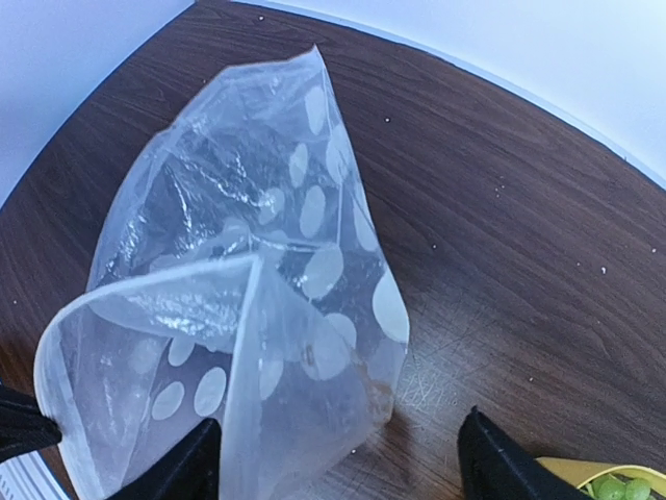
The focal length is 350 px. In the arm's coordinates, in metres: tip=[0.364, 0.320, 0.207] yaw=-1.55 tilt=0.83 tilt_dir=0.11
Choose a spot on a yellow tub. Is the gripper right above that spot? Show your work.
Yellow tub: at (577, 473)
Spot straight below the gripper: (368, 408)
Gap right in the picture ≈ 0.127 m
Gap up in the picture ≈ -0.052 m
Picture right, in the arm's axes = (cos(yaw), sin(yaw)) = (cos(-1.55), sin(-1.55)) = (0.021, -1.000)
Picture up, in the arm's axes = (-sin(yaw), cos(yaw)) = (1.000, 0.021)
Move = gap right * picture right + gap up * picture up = 0.127 * (0.021, -1.000) + (-0.052) * (1.000, 0.021) = (-0.049, -0.128) m
New position = tip + move = (0.364, 0.320) + (-0.049, -0.128) = (0.315, 0.192) m
Length of the move = sqrt((-0.049)^2 + (-0.128)^2) = 0.137 m
Lined up (within 0.02 m)? 0.137 >= 0.02, so no
